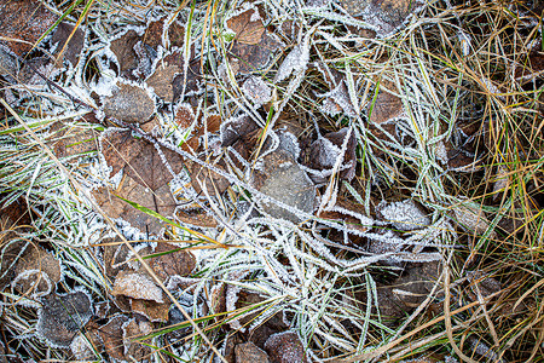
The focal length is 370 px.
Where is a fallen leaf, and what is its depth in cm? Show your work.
Position in the image: (139, 159)
Edge pixels: (100, 142), (178, 172)
Span in pixels = sqrt((178 - 100)^2 + (172 - 142)^2) = 84 px
Physical span: about 5.8 cm
Distance = focal length * physical span / span in pixels = 370 * 5.8 / 84 = 25.5 cm
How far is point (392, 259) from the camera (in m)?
0.265
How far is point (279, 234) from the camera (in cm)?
26.8
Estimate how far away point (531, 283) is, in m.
0.259
